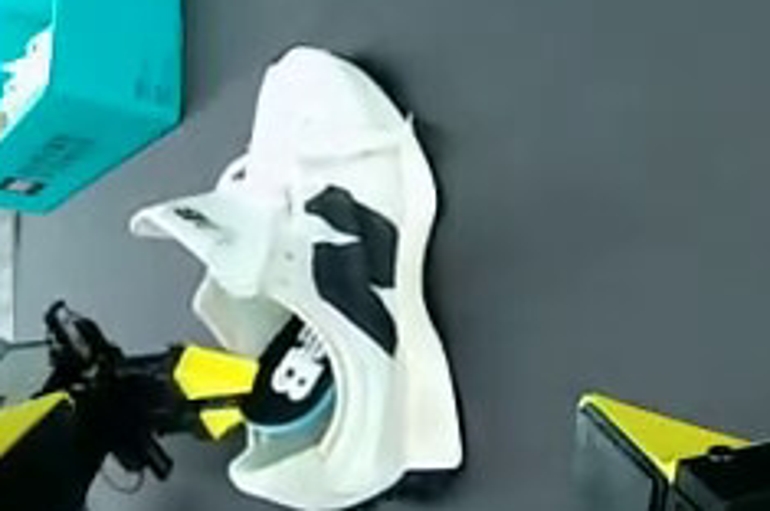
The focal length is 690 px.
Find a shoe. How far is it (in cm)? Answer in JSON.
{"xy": [312, 234], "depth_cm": 37.0}
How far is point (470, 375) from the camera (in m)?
0.369
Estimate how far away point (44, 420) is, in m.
0.093
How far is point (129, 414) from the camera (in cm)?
36.9
